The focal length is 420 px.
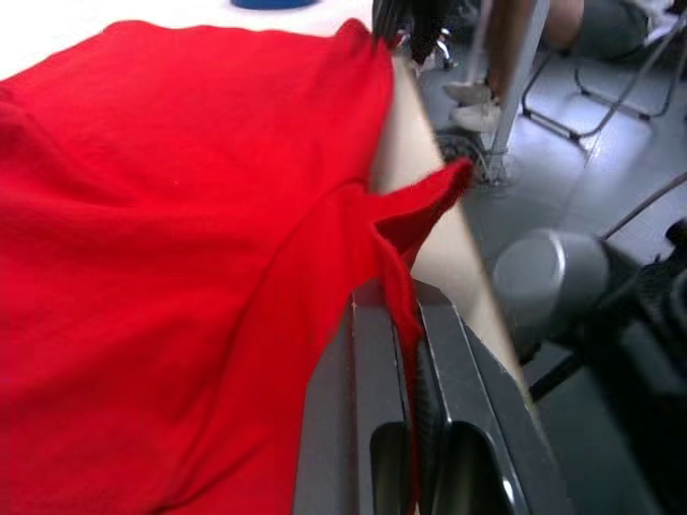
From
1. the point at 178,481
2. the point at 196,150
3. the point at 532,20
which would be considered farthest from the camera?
the point at 532,20

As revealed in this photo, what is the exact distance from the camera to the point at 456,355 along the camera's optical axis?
0.216 feet

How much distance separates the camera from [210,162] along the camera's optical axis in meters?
0.218

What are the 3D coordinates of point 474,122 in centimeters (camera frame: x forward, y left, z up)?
(127.3, -40.9, 40.2)

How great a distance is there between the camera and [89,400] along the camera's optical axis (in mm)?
135

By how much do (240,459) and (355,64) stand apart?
26.9cm

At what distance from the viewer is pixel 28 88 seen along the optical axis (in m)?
0.299

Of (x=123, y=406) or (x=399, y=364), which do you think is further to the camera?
(x=123, y=406)

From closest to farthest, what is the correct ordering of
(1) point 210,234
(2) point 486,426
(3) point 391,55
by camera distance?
(2) point 486,426
(1) point 210,234
(3) point 391,55

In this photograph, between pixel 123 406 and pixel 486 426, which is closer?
pixel 486 426

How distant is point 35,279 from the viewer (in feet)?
0.551

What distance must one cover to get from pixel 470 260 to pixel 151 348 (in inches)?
5.24

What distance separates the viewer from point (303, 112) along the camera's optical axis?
254 mm

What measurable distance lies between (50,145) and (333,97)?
0.164 m

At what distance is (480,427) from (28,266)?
18.6cm

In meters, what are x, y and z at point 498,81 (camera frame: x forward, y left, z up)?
(1.220, -0.463, 0.509)

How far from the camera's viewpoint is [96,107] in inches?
10.70

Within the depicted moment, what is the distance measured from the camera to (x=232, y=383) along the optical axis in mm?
139

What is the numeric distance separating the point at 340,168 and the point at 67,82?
9.42 inches

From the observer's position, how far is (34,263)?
0.564 ft

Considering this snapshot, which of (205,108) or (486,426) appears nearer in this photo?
(486,426)

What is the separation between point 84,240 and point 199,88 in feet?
0.487

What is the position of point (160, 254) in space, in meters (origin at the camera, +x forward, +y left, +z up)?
(0.170, 0.073, 0.000)
